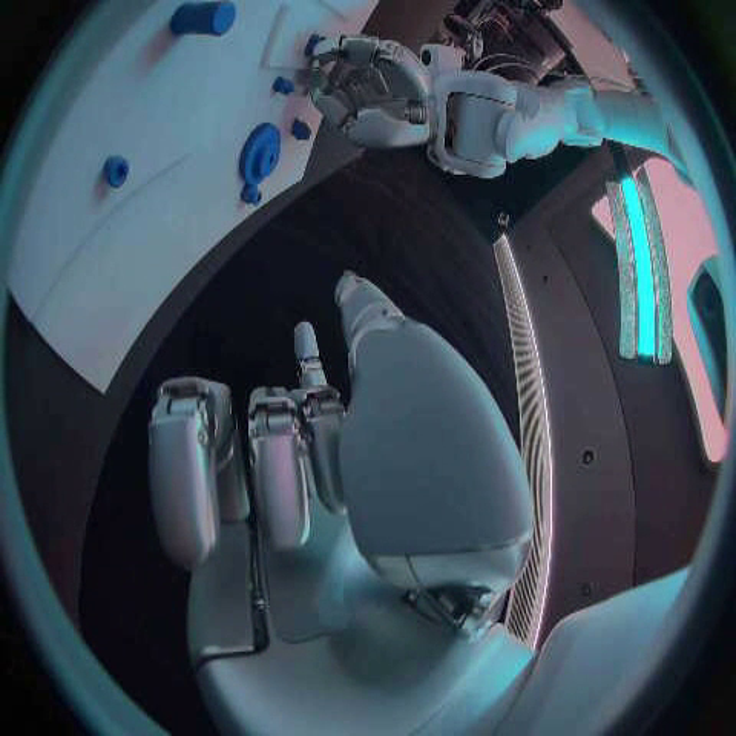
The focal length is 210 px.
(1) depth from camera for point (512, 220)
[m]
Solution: 1.879 m
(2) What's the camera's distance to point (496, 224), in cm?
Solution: 204.0 cm
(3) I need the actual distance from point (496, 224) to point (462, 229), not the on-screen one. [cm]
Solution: 85.3 cm
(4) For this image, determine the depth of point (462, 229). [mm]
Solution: 1714 mm
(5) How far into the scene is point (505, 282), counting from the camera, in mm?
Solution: 1802 mm
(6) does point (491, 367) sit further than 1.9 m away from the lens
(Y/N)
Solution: N
